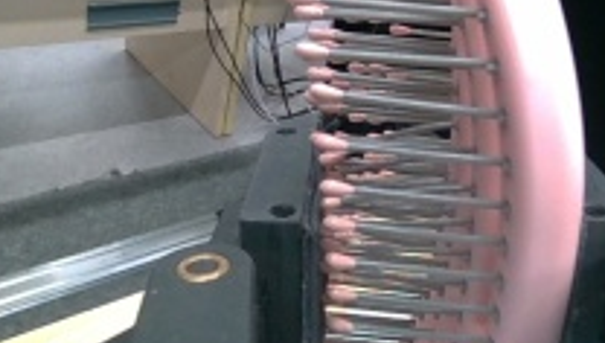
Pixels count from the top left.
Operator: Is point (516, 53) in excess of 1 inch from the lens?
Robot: Yes
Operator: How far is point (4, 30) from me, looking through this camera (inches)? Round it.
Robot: 50 inches
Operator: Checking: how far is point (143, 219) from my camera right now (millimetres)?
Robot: 1433 millimetres
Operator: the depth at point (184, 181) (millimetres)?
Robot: 1566 millimetres
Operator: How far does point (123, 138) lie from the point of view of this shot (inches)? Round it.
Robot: 65 inches
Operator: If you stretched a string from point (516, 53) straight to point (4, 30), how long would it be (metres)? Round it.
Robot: 1.37 metres
